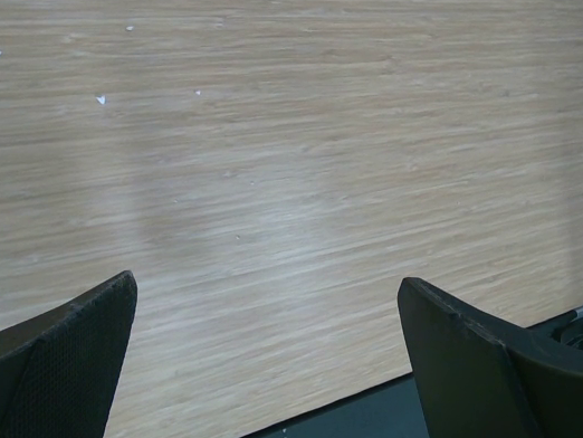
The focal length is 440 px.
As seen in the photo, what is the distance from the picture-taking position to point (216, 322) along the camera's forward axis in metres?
0.328

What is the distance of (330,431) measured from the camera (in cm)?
37.1

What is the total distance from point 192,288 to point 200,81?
0.151 m

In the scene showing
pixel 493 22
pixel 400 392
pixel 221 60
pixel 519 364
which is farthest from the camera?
pixel 493 22

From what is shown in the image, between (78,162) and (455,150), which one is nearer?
(78,162)

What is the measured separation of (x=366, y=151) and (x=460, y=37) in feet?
0.493

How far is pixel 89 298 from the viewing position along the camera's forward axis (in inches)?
4.45

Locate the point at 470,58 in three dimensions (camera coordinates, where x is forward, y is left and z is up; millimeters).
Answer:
(419, -170, 152)

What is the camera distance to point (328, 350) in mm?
370

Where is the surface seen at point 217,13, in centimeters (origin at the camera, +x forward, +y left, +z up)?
(31.9, 5.4, 14.9)

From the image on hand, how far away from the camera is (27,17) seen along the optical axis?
270mm

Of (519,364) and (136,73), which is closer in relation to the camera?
(519,364)

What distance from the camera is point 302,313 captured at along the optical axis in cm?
35.8

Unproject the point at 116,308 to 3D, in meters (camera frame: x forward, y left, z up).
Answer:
(0.127, 0.051, -0.026)

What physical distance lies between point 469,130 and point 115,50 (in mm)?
318

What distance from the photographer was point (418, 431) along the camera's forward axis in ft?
1.345

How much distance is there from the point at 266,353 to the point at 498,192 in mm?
281

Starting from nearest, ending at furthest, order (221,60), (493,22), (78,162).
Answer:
(78,162) < (221,60) < (493,22)

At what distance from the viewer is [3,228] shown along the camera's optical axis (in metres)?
0.269

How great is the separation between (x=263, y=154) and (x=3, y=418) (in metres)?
0.280

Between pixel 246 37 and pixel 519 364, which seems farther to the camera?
pixel 246 37

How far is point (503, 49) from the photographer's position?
1.431ft

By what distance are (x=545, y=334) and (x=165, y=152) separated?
438mm
